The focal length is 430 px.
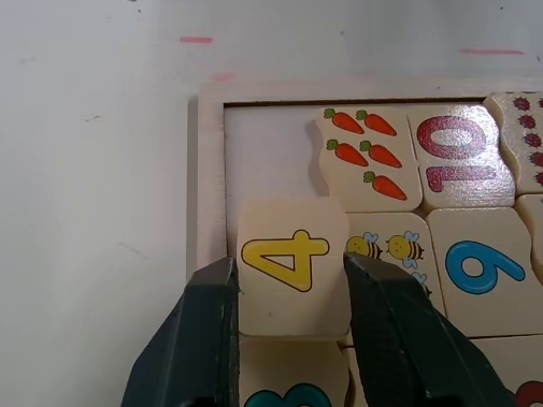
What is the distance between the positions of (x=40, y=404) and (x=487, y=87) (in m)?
0.17

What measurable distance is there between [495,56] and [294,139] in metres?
0.09

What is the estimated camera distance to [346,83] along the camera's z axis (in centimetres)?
14.9

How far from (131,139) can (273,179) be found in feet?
0.16

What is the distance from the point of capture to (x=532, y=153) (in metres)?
0.14

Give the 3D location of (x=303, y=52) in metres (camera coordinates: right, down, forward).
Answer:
(0.012, -0.055, 0.156)

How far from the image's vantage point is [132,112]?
5.60 inches

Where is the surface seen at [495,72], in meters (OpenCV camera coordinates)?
(0.080, -0.047, 0.156)

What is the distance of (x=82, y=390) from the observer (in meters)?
0.11

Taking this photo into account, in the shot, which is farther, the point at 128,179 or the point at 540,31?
the point at 540,31

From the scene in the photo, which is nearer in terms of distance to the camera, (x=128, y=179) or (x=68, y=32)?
(x=128, y=179)

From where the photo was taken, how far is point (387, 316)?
0.07 m

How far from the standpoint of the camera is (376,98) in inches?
5.68

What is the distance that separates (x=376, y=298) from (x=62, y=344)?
0.09 metres

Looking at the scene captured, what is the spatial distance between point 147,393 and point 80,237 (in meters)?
0.08

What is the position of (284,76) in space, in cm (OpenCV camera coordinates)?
(0.4, -4.4, 15.1)

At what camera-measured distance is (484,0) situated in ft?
0.56

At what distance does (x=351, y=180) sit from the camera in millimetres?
128

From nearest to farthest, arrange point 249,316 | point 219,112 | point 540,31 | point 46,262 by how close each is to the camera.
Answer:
point 249,316 → point 46,262 → point 219,112 → point 540,31

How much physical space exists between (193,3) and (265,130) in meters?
0.07

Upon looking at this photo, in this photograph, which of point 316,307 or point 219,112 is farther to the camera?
point 219,112

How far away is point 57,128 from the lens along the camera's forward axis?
138 mm

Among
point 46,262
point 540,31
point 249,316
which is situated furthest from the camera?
point 540,31
